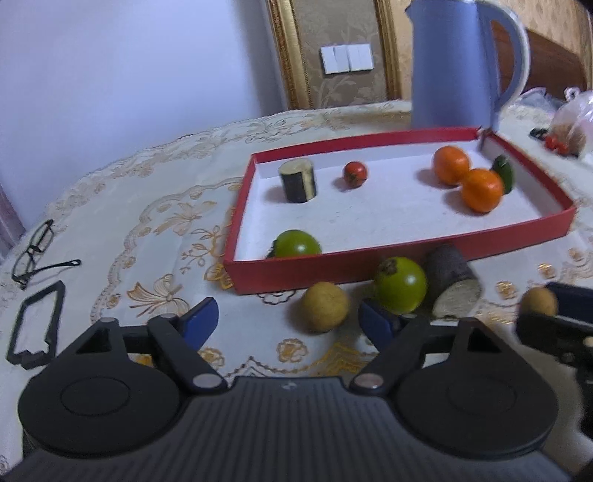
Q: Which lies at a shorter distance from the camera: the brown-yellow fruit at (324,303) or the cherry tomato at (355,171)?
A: the brown-yellow fruit
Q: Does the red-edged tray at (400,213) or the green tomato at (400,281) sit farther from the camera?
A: the red-edged tray
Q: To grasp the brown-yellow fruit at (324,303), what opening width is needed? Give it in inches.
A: 1.1in
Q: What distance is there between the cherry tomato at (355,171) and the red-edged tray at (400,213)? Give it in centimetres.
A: 6.4cm
